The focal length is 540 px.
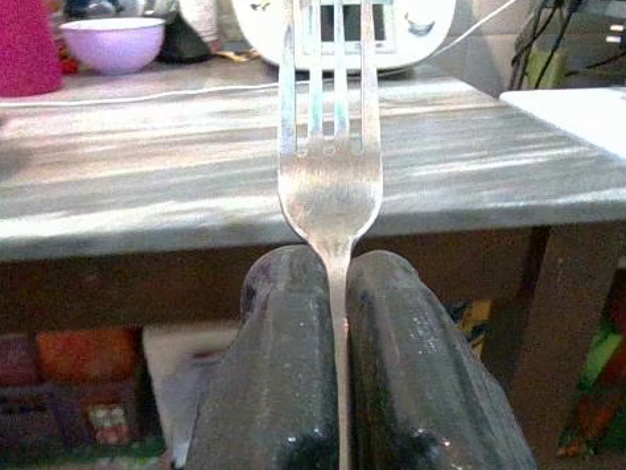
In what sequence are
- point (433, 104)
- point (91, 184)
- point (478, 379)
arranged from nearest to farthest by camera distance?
point (478, 379)
point (91, 184)
point (433, 104)

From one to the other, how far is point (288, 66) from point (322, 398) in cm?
11.0

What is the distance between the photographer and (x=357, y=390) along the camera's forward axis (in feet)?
0.240

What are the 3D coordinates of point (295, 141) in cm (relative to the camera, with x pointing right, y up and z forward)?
(-0.4, 2.3, 13.1)

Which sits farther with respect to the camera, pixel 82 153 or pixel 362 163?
pixel 82 153

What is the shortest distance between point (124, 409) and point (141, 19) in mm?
672

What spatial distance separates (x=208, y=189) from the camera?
364 millimetres

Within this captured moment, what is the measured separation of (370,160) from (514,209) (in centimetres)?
24.0

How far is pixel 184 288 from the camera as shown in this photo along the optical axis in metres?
0.366

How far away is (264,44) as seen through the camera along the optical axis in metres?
0.669

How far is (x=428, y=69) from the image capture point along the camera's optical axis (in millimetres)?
730

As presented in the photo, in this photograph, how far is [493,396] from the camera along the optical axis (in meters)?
0.063

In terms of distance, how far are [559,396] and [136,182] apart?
38.0cm

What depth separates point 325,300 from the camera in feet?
0.261

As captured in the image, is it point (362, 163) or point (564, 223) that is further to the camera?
point (564, 223)

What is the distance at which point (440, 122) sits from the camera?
506 mm

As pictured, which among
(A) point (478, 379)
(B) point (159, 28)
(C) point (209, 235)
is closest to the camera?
(A) point (478, 379)

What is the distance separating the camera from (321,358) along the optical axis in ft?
0.214

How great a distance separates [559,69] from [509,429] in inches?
36.24

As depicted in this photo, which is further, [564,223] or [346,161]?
[564,223]

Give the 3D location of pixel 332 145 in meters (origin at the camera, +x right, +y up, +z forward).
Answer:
(0.005, 0.021, 0.129)

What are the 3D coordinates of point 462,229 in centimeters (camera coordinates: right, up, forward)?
(9.4, 0.4, 33.8)

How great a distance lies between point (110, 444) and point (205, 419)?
108.4 cm
